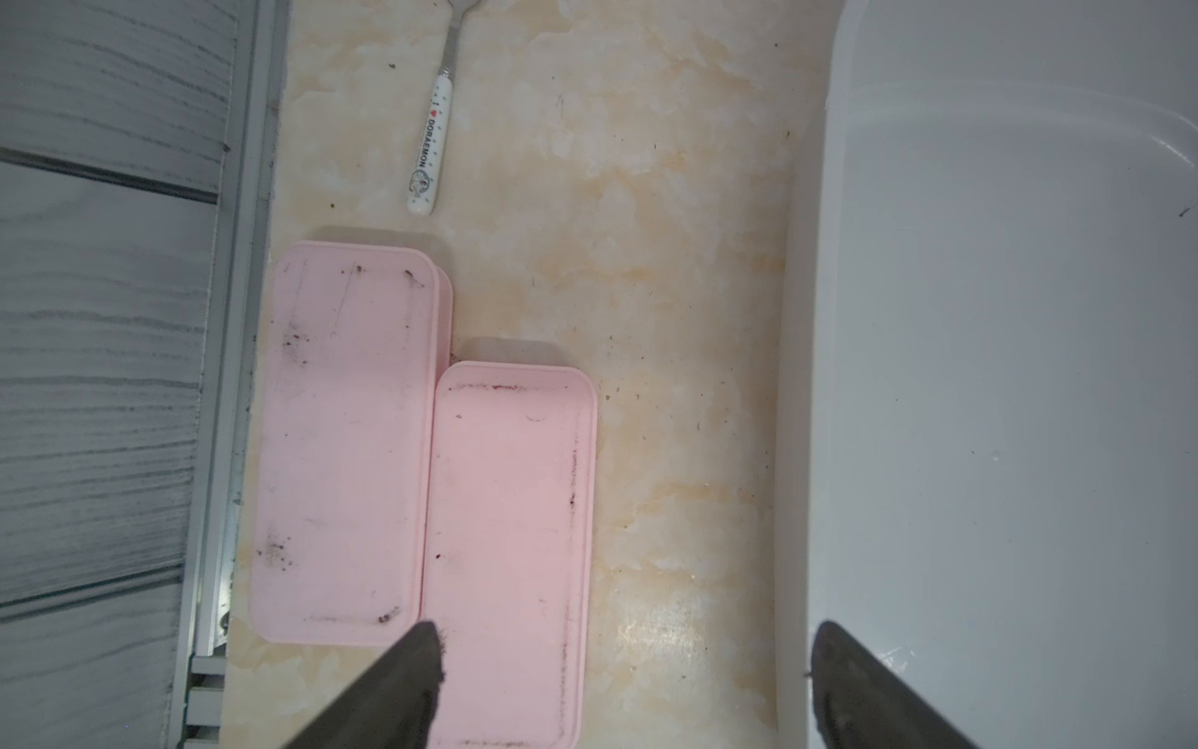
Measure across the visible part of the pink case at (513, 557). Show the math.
True size ≈ 9.0 cm
Endpoints: (424, 553), (590, 562)
Size in the image = √((590 - 424)² + (562 - 553)²) = 166 px
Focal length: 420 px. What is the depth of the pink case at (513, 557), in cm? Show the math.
Distance = focal length × true size / size in the image = 420 × 9.0 / 166 = 22.8 cm
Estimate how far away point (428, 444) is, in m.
0.229
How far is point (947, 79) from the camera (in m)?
0.235
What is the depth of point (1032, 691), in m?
0.252
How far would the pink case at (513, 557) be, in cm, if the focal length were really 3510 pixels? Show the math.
Distance = focal length × true size / size in the image = 3510 × 9.0 / 166 = 190.3 cm
